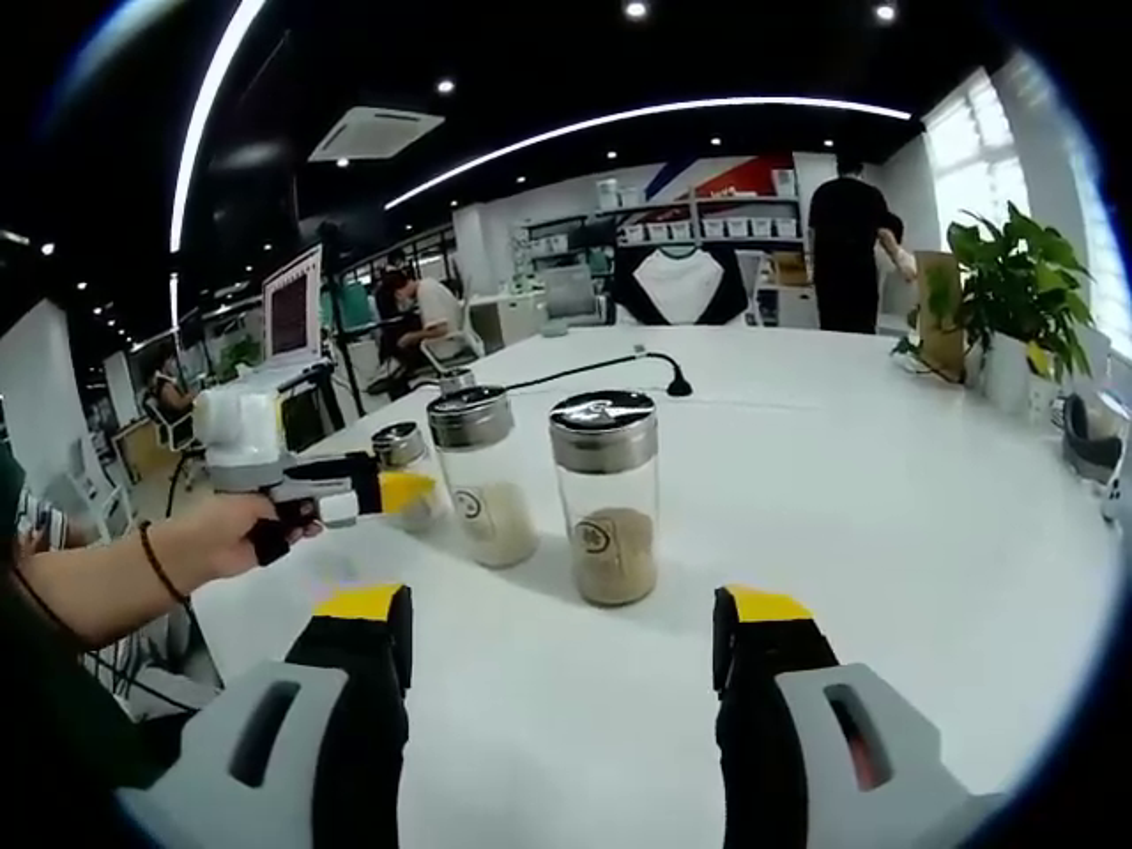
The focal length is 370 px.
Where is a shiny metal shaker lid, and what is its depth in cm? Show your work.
Pixel: (604, 432)
Endpoints: (550, 432), (657, 432)
Span in the image = 657 - 550 = 107 px
Physical span ≈ 5.0 cm
Distance from the camera = focal length · physical span / span in the image = 370 · 5.0 / 107 = 17.3 cm
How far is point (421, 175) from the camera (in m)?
3.81
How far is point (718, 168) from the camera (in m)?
3.84
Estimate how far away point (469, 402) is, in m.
0.23
